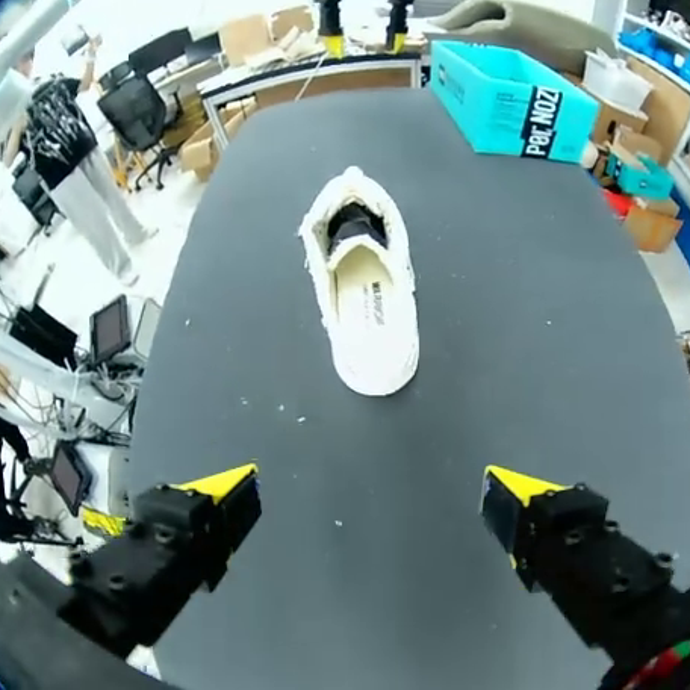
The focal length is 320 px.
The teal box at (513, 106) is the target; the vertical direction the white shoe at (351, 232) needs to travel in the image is up.
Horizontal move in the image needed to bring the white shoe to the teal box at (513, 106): right.
